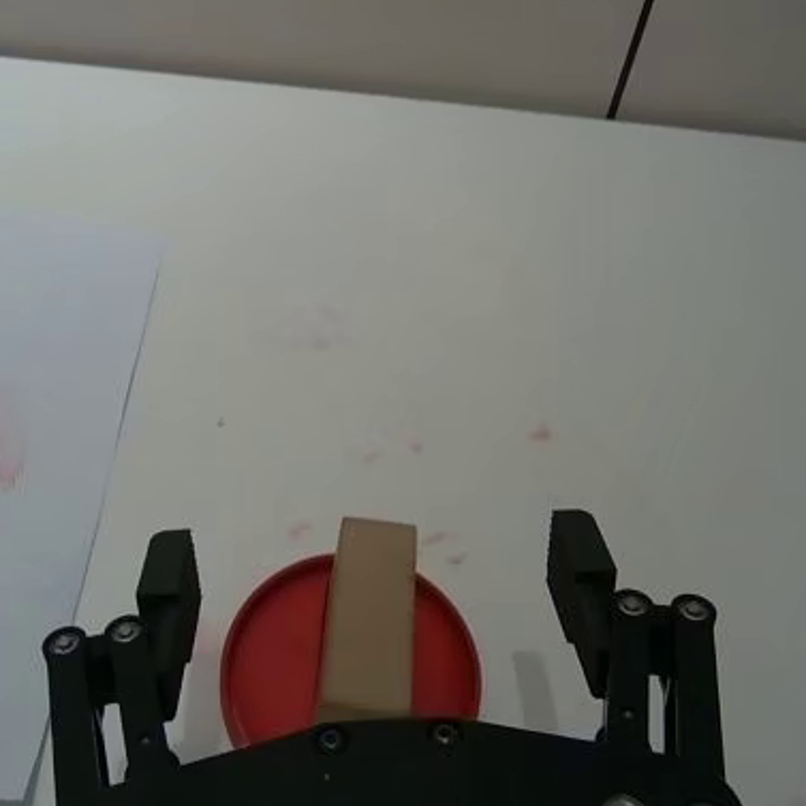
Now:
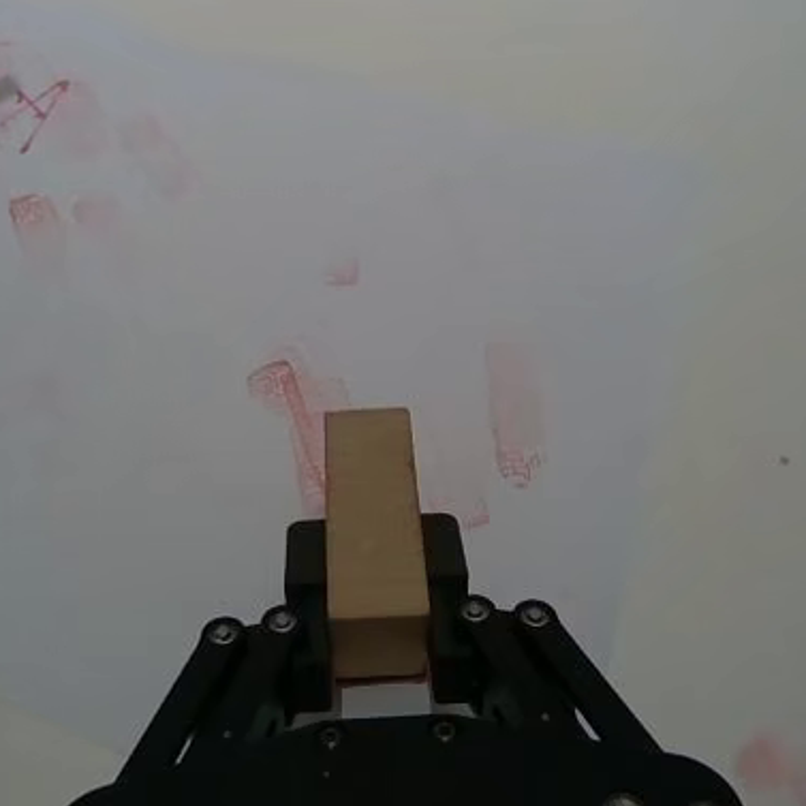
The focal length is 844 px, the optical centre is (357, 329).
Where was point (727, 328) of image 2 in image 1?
[170, 339]
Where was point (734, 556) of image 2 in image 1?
[183, 498]
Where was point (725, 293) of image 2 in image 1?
[168, 315]
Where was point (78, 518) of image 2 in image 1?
out of view
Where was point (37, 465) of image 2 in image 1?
out of view
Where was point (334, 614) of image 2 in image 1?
moved
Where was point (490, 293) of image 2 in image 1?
out of view
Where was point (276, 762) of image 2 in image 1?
on the gripper
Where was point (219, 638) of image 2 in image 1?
on the gripper
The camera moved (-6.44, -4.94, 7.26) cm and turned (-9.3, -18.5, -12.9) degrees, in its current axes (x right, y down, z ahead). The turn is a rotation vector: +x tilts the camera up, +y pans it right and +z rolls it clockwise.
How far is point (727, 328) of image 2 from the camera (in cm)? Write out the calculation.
Same point in image 1: (170, 339)
Lens distortion: small
Corrected for the turn = (170, 339) rotated by (9.3, 18.5, 12.9) degrees = (462, 191)
Shift in x = 462 - 727 = -265 px
Pixels from centre = 462 - 357 = 105 px
Depth = (focal length · move right - pixels from centre · move ahead) / shift = (844 · (-6.44) - 105 · 7.26) / (-265) = (-5435.36 - 762.3) / (-265) = -6197.66 / (-265) = 23.4 cm
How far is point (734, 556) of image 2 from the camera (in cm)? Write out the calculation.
Same point in image 1: (183, 498)
Lens distortion: small
Corrected for the turn = (183, 498) rotated by (9.3, 18.5, 12.9) degrees = (440, 346)
Shift in x = 440 - 734 = -294 px
Pixels from centre = 440 - 357 = 83 px
Depth = (focal length · move right - pixels from centre · move ahead) / shift = (844 · (-6.44) - 83 · 7.26) / (-294) = (-5435.36 - 602.58) / (-294) = -6037.94 / (-294) = 20.5 cm
